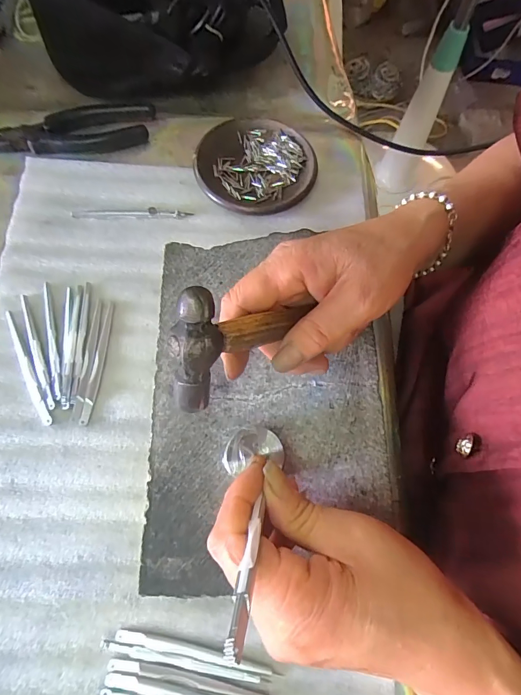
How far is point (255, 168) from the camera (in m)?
0.36
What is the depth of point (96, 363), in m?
0.31
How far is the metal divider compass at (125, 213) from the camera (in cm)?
35.5
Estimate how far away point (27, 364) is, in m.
0.30
